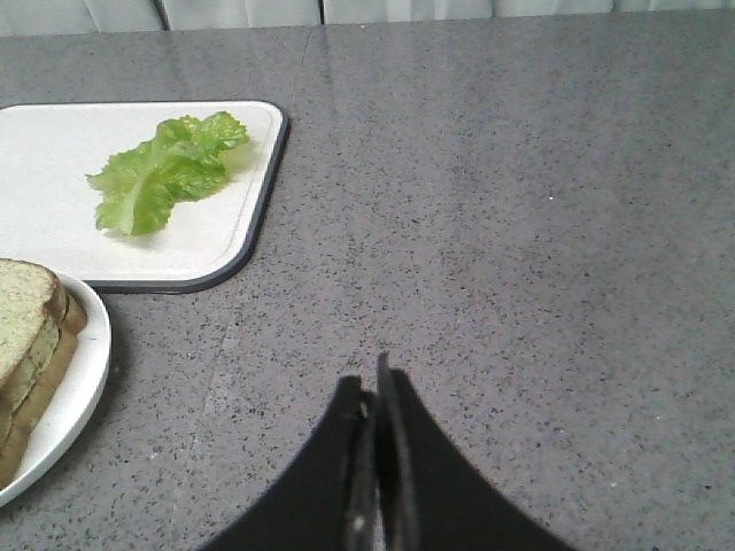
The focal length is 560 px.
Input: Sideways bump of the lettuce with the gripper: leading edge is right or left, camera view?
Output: left
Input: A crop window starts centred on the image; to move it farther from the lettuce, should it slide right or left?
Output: right
